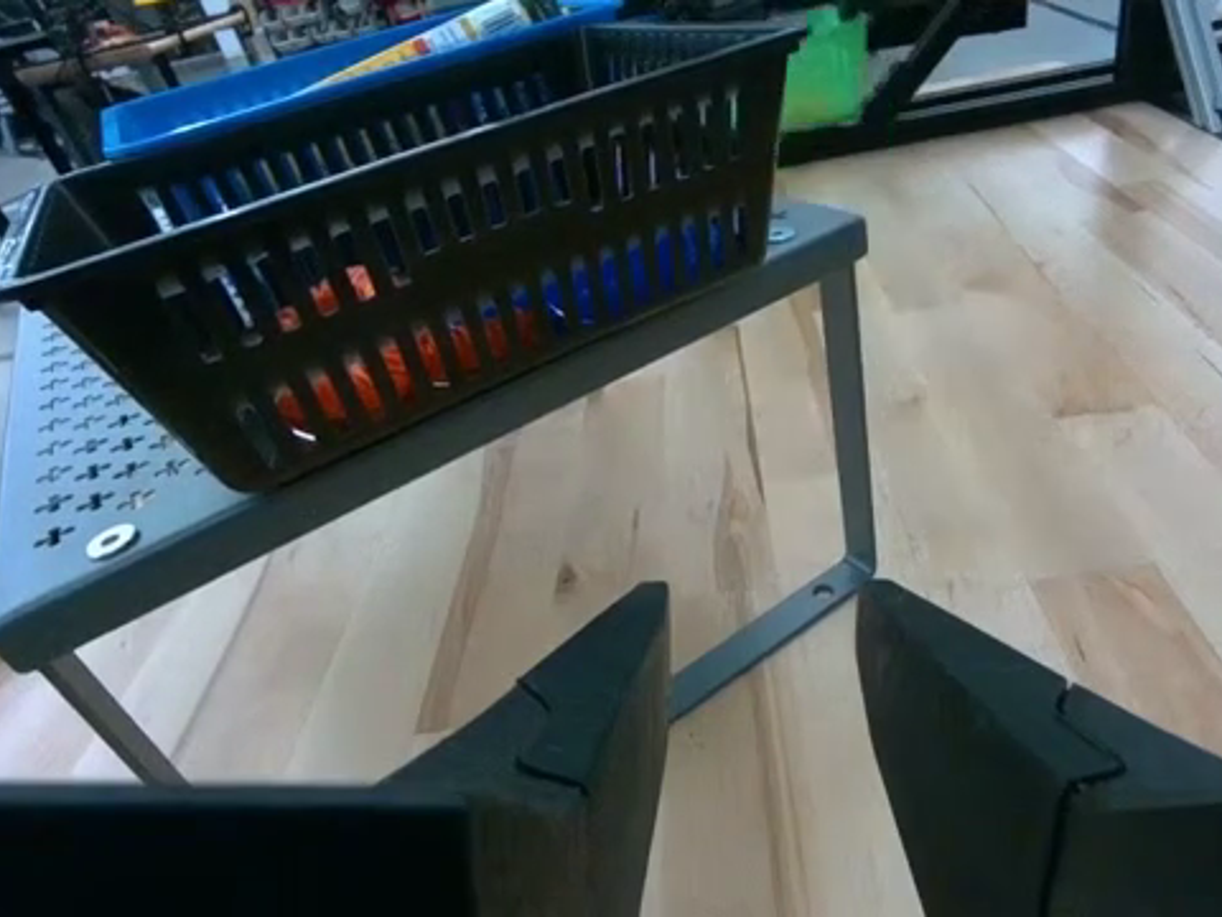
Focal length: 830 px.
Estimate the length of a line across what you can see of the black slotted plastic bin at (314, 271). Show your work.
Actual span: about 14.1 cm
Edge pixels: (91, 353), (776, 156)
Span in pixels = sqrt((776 - 91)^2 + (353 - 156)^2) = 713 px
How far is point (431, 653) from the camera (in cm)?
30.8
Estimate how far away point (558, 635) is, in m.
0.30
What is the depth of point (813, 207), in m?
0.23
